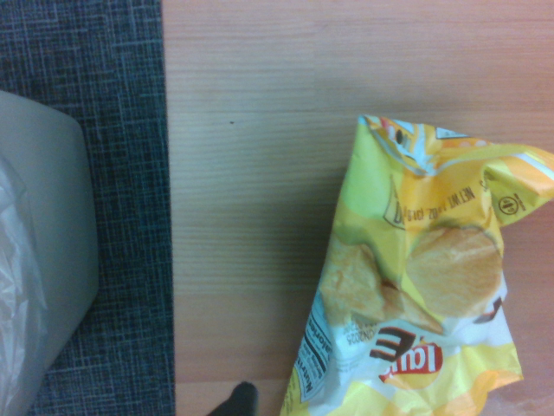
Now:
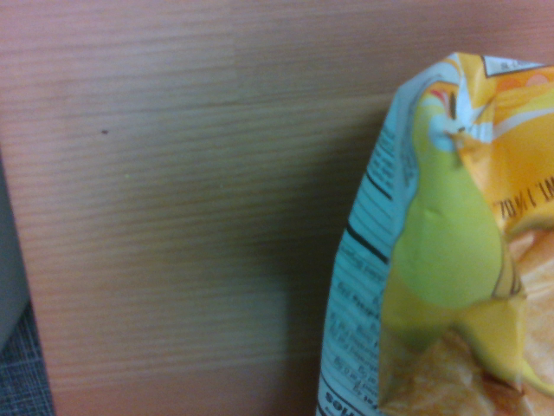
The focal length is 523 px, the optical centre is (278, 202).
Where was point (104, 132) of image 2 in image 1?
[231, 122]
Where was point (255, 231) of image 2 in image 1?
[318, 195]
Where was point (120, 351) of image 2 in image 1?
[223, 270]
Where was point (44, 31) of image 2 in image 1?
[205, 61]
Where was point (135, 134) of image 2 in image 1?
[249, 126]
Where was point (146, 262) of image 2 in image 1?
[247, 209]
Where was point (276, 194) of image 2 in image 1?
[334, 171]
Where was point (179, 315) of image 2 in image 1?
[264, 248]
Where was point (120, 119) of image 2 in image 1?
[242, 115]
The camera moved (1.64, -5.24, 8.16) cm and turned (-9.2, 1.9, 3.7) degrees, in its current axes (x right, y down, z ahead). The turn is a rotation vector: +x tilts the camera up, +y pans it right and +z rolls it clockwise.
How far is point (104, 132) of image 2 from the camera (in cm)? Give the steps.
In image 1: (231, 122)
Lens distortion: small
Corrected for the turn = (231, 122) rotated by (9.2, -1.9, -3.7) degrees = (203, 37)
Disparity in x = 203 - 104 = 99 px
Pixels from centre = 203 - 278 = -75 px
Depth = (focal length · move right - pixels from centre · move ahead) / disparity = (523 · 1.64 - (-75) · 8.16) / 99 = (857.72 - (-612)) / 99 = 1469.72 / 99 = 14.8 cm
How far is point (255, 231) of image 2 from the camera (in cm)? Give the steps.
In image 1: (318, 195)
Lens distortion: small
Corrected for the turn = (318, 195) rotated by (9.2, -1.9, -3.7) degrees = (298, 108)
Disparity in y = 108 - 231 = -123 px
Pixels from centre = 108 - 202 = -94 px
Depth = (focal length · move down - pixels from centre · move ahead) / disparity = (523 · (-5.24) - (-94) · 8.16) / (-123) = (-2740.52 - (-767.04)) / (-123) = -1973.48 / (-123) = 16.0 cm
